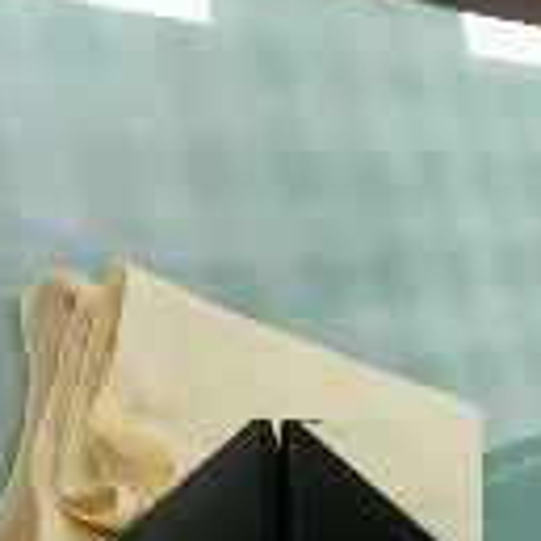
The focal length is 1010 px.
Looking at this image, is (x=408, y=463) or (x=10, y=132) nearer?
(x=10, y=132)

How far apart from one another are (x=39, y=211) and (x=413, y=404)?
300mm

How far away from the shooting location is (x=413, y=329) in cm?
71.7

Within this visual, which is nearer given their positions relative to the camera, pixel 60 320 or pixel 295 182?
pixel 60 320

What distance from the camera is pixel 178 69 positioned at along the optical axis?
627 mm

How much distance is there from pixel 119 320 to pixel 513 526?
36.2 cm

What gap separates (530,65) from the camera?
953 millimetres

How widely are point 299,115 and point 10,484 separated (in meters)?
0.337

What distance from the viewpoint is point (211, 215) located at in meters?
0.611

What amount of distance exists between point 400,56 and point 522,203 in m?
0.174

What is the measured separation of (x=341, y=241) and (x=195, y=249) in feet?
0.435

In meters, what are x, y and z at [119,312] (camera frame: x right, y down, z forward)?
(-0.080, 0.022, 0.539)

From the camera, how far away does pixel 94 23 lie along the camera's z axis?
590 millimetres

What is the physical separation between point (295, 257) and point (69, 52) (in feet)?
0.625

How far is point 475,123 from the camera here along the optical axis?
2.800 feet

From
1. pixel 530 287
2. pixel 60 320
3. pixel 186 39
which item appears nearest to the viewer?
pixel 60 320

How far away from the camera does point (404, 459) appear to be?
0.671 m

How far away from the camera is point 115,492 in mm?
497

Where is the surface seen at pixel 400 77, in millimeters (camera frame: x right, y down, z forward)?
(102, -152, 794)

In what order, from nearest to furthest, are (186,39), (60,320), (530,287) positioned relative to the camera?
(60,320) → (186,39) → (530,287)

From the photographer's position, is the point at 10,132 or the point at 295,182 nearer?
the point at 10,132

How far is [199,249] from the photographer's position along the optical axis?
23.49 inches

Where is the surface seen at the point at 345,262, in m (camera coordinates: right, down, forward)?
(0.051, -0.006, 0.685)
